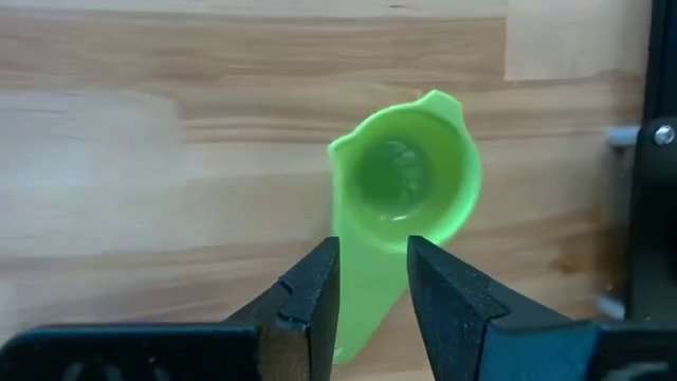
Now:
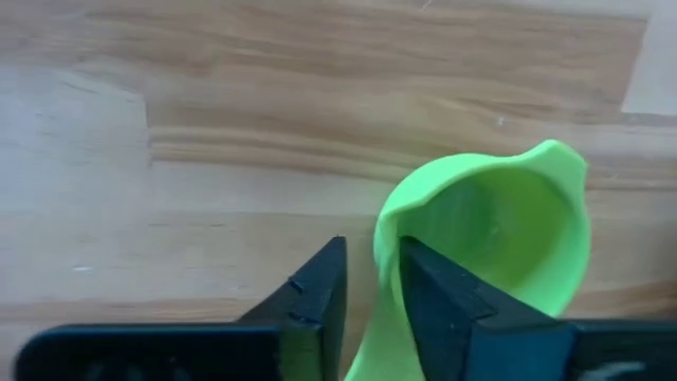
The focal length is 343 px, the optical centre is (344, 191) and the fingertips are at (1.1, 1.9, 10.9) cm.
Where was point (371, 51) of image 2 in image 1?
[324, 57]
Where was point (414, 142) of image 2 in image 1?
[360, 114]
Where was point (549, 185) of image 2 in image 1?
[441, 122]
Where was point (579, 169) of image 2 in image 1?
[457, 108]
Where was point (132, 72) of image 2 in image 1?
[167, 86]
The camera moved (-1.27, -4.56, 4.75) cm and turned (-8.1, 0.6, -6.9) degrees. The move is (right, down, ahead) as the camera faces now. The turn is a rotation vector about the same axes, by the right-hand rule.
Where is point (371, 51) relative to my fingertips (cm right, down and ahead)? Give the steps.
Match in image 1: (324, 57)
Lens distortion: small
Without the rotation = (324, 57) rotated by (8.1, -0.6, 6.9) degrees = (339, -4)
Parallax in y = -4 - 51 = -55 px
Pixels from centre = -4 - 191 = -195 px
Depth = (focal length * move down - pixels from centre * move ahead) / parallax = (343 * (-4.56) - (-195) * 4.75) / (-55) = (-1564.08 - (-926.25)) / (-55) = -637.83 / (-55) = 11.6 cm
Right of the camera = (x - centre x) * depth / focal length = (371 - 344) * 11.6 / 343 = 0.9 cm
Down from the camera = (y - centre y) * depth / focal length = (51 - 191) * 11.6 / 343 = -4.7 cm
Offset = (right, down, depth) - fingertips = (0.9, -4.7, 11.6) - (1.1, 1.9, 10.9) = (-0.2, -6.6, 0.7) cm
Would the fingertips close on that exact spot? no
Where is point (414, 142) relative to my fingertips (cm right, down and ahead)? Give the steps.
Match in image 1: (360, 114)
Lens distortion: small
Without the rotation = (360, 114) rotated by (8.1, -0.6, 6.9) degrees = (370, 64)
Parallax in y = 64 - 142 = -78 px
Pixels from centre = 64 - 191 = -127 px
Depth = (focal length * move down - pixels from centre * move ahead) / parallax = (343 * (-4.56) - (-127) * 4.75) / (-78) = (-1564.08 - (-603.25)) / (-78) = -960.83 / (-78) = 12.3 cm
Right of the camera = (x - centre x) * depth / focal length = (414 - 344) * 12.3 / 343 = 2.5 cm
Down from the camera = (y - centre y) * depth / focal length = (142 - 191) * 12.3 / 343 = -1.8 cm
Offset = (right, down, depth) - fingertips = (2.5, -1.8, 12.3) - (1.1, 1.9, 10.9) = (1.4, -3.7, 1.4) cm
Would the fingertips close on that exact spot? no
